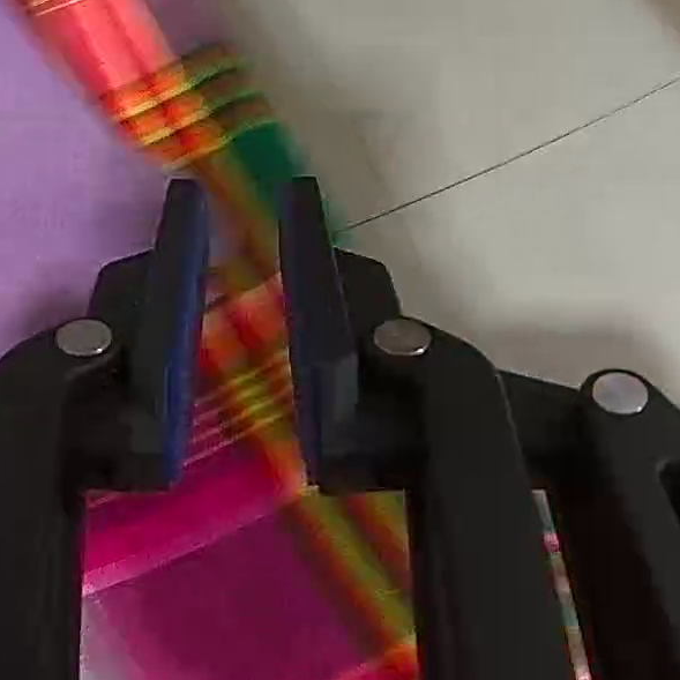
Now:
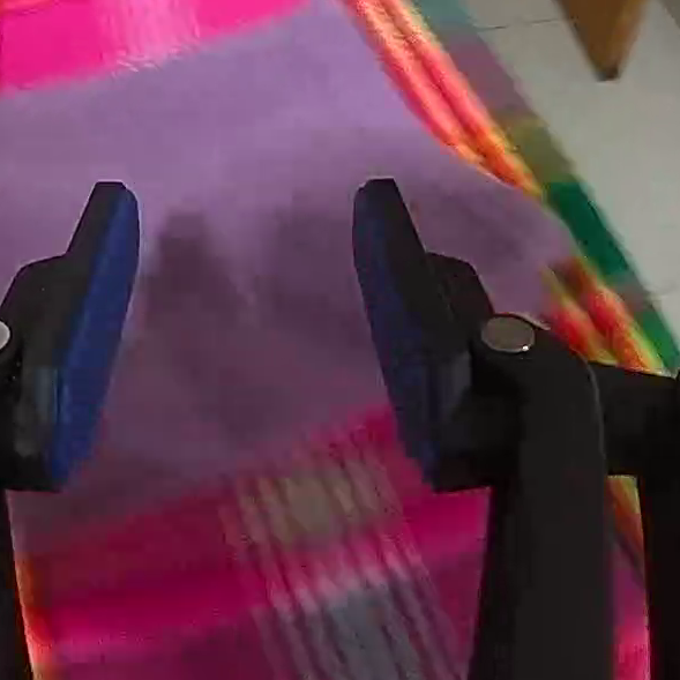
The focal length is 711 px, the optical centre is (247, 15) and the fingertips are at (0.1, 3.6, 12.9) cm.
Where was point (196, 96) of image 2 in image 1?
out of view
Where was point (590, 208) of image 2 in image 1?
[282, 162]
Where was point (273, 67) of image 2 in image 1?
out of view
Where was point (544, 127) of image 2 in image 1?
[234, 64]
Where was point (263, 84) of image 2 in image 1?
out of view
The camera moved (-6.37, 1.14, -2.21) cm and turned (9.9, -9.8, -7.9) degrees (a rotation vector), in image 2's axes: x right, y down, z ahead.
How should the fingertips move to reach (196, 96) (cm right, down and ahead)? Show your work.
In image 1: out of view, so can't triangulate
Depth: about 19.8 cm
Right of the camera = (x - centre x) * depth / focal length = (196 - 247) * 19.8 / 711 = -1.4 cm
Down from the camera = (y - centre y) * depth / focal length = (96 - 15) * 19.8 / 711 = 2.3 cm
From the fingertips = (right, down, depth) - fingertips = (-1.4, 2.3, 19.8) - (0.1, 3.6, 12.9) = (-1.5, -1.3, 6.9) cm
If I closed now, would that point be between the fingertips? no
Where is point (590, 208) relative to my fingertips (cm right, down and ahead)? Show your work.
In image 1: (282, 162)
Lens distortion: too large to triangulate
Depth: about 17.1 cm
Right of the camera: about 9.3 cm
Down from the camera: about 5.2 cm
From the fingertips = (right, down, depth) - fingertips = (9.3, 5.2, 17.1) - (0.1, 3.6, 12.9) = (9.2, 1.6, 4.2) cm
If I closed now, would that point be between the fingertips? no
